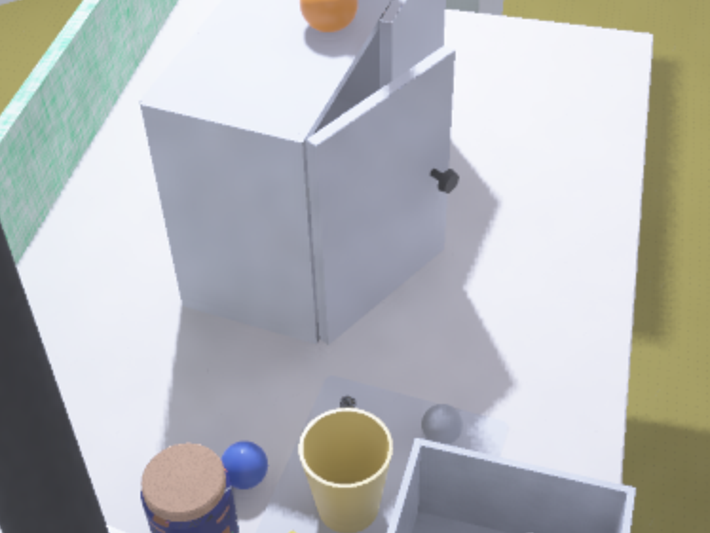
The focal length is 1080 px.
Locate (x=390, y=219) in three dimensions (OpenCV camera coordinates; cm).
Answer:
(3.8, -5.2, 117.3)

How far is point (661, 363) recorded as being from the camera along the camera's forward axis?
7.055ft

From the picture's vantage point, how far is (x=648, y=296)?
2.270m

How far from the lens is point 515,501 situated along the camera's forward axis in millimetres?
1007

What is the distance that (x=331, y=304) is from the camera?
117.2 centimetres

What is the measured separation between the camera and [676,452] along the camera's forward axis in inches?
79.06

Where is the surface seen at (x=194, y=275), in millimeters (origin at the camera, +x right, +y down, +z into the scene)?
(-179, 10, 1212)

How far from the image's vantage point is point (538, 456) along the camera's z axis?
1.113 m

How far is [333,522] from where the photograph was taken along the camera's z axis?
1.043m

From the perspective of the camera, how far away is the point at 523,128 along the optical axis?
146.9 centimetres

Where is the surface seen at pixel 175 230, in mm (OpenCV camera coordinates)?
(-192, -39, 1165)

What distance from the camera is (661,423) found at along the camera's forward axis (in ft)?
6.733
